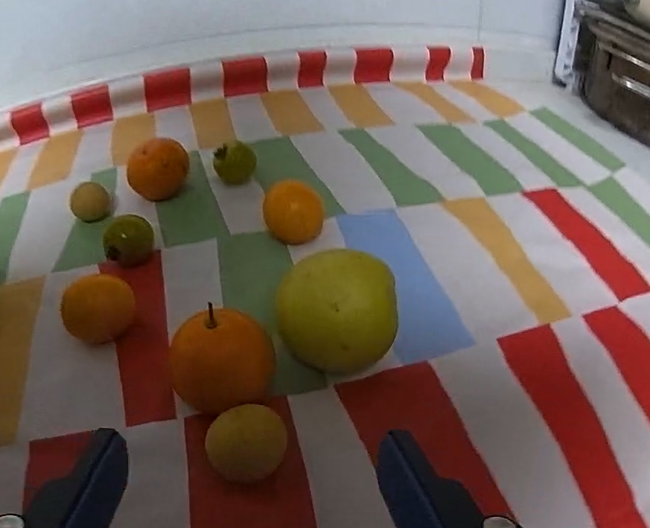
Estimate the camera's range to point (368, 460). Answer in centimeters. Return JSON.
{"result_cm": 15.7}
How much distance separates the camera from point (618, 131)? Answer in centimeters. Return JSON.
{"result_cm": 44.5}
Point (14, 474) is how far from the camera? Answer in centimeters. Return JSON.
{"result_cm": 13.7}
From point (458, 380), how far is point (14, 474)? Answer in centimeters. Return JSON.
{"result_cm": 18.9}
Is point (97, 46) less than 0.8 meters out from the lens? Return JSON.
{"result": true}
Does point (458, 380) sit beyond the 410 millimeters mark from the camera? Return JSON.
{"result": false}
